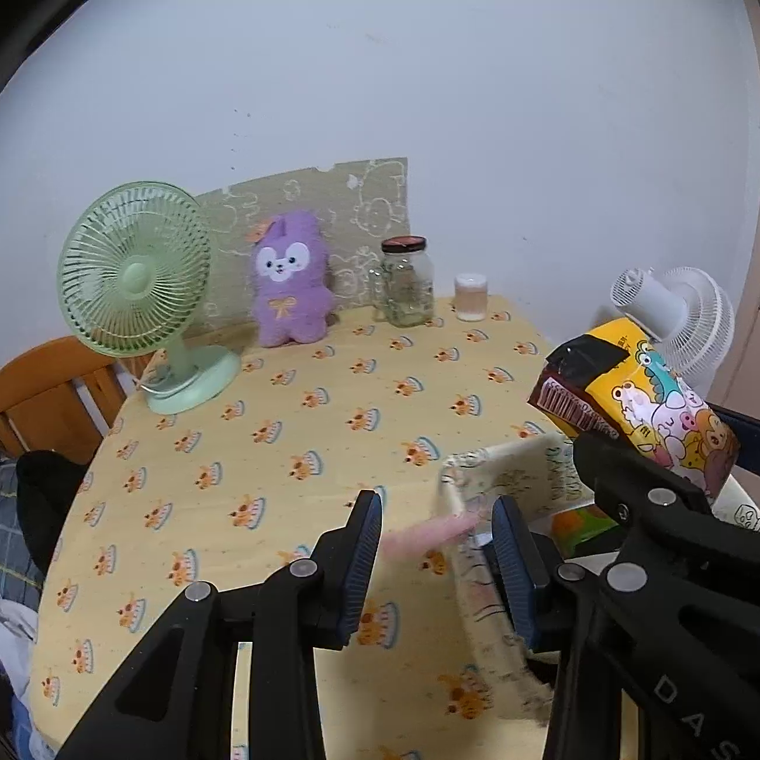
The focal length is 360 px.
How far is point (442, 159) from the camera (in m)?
0.518
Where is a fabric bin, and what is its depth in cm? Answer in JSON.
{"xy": [489, 585], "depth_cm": 15.0}
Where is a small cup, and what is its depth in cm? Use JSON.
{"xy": [471, 296], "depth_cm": 56.6}
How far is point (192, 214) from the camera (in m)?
0.303
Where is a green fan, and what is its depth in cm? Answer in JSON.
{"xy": [138, 281], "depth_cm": 27.6}
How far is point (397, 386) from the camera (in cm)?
44.7
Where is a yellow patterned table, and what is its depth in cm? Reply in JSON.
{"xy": [290, 421], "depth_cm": 39.8}
